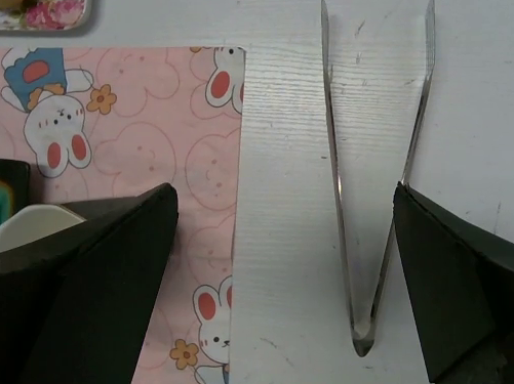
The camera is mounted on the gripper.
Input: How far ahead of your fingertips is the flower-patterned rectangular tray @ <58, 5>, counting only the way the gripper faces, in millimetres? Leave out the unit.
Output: 246
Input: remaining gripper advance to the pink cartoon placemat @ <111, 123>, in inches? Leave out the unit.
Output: 6.2
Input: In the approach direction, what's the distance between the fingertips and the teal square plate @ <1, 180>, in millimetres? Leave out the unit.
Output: 115
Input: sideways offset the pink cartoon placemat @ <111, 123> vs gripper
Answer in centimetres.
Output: 16.3 left
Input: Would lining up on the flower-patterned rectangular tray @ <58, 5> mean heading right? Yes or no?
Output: no
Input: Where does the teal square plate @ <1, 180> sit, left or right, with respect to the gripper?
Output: left
